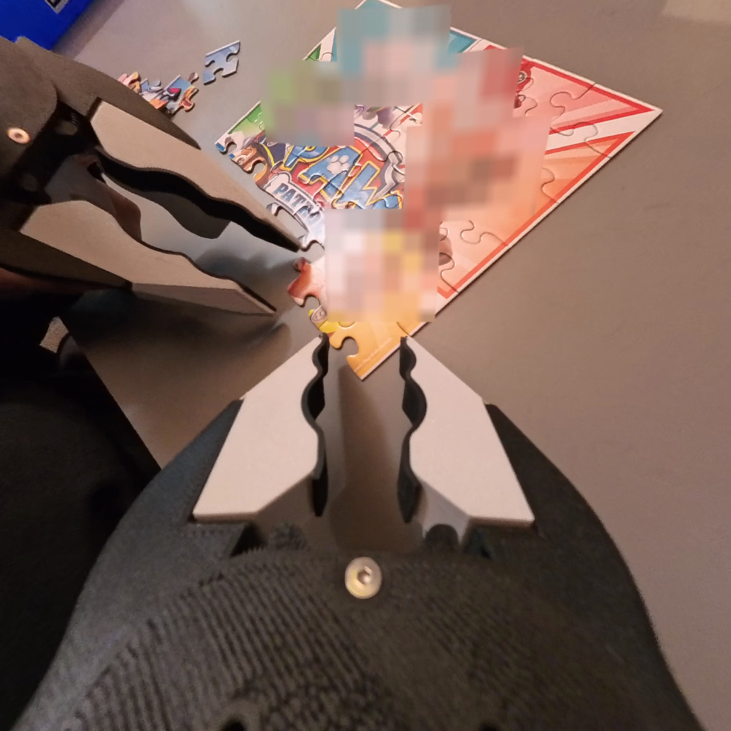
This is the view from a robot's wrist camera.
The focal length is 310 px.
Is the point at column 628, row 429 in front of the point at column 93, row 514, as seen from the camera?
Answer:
yes
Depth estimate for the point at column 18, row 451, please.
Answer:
18.2 centimetres or so.
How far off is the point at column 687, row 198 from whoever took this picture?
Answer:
The point at column 687, row 198 sits about 13.8 centimetres away.
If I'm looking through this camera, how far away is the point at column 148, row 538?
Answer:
Roughly 5.9 centimetres.
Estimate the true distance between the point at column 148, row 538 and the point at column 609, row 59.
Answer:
Just about 28.6 centimetres.
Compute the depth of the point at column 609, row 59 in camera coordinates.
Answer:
That's 16.7 centimetres.
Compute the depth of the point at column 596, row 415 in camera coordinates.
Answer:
The depth is 12.6 centimetres.
